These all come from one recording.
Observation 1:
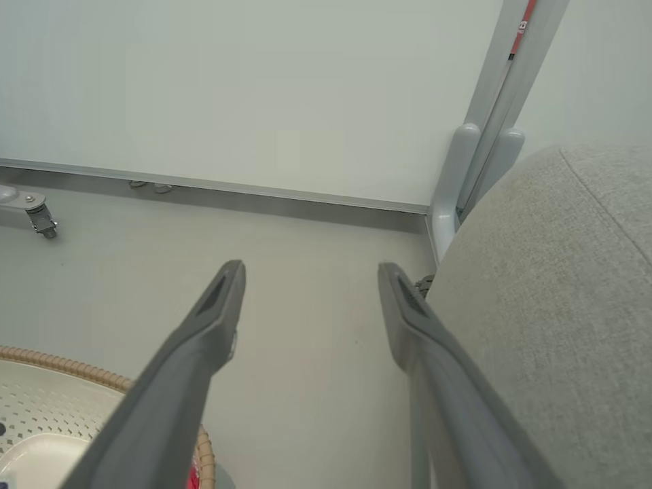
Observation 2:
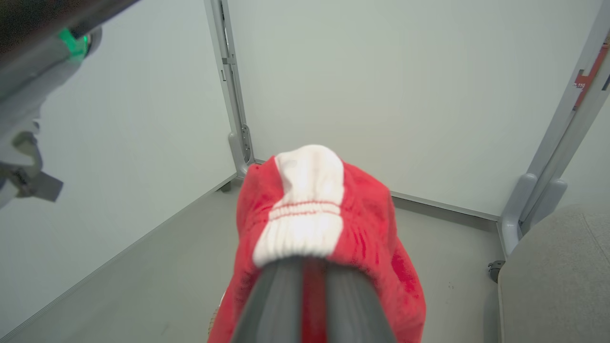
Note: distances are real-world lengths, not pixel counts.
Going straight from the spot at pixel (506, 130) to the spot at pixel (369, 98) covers 14.4 inches.
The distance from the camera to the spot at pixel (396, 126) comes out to 28.0 inches.
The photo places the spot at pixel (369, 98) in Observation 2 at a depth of 27.9 inches.
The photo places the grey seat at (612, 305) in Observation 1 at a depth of 6.4 inches.
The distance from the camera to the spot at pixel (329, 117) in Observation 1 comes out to 21.3 inches.
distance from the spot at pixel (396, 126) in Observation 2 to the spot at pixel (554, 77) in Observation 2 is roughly 14.4 inches
